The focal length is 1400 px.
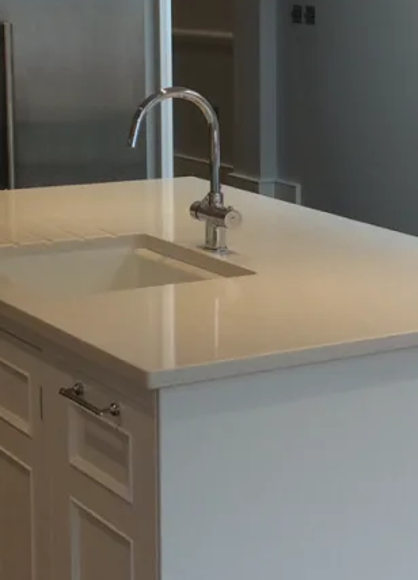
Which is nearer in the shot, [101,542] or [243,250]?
[101,542]

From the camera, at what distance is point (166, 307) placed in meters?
2.40

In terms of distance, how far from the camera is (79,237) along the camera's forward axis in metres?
3.06

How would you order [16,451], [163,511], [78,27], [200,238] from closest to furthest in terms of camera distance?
[163,511], [16,451], [200,238], [78,27]

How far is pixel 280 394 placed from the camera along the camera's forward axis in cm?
217

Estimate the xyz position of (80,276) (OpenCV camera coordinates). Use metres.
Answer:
(-0.28, -0.03, 3.04)

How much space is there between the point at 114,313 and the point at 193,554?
0.44 metres

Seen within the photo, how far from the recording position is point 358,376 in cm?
225

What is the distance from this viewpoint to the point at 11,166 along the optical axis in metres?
4.48

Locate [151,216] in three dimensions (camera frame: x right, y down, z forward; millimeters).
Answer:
(-136, -173, 3307)

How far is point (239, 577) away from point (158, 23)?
9.46 feet

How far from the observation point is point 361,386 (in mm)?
2251

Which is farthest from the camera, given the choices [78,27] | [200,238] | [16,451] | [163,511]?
[78,27]

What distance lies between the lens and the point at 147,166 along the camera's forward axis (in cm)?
482

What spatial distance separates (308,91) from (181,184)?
9.69 feet

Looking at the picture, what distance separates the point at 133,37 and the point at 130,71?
0.11 meters

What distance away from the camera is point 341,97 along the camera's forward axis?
251 inches

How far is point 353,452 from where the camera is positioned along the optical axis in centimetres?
227

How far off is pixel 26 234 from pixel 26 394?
664 mm

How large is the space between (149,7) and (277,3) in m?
2.14

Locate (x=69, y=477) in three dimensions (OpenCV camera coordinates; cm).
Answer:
(-23, 31, 235)

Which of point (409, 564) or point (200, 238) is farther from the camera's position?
point (200, 238)

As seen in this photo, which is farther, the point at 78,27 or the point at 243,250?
the point at 78,27
